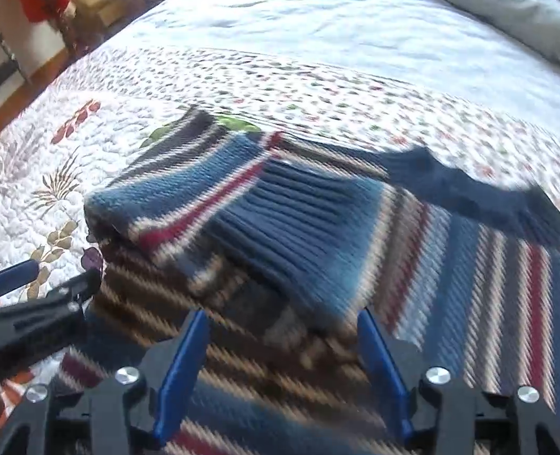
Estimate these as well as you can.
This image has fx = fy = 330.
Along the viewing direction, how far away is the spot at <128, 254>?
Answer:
approx. 9.5 inches
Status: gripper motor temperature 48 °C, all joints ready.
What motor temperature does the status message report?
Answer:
48 °C
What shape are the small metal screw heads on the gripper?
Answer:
The screw heads are round.
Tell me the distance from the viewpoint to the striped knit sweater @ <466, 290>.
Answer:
approx. 7.8 inches
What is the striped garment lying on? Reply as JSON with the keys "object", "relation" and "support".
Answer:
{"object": "striped garment", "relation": "on", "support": "patterned fabric"}
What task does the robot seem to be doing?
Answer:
It seems to be folding a striped knit garment.
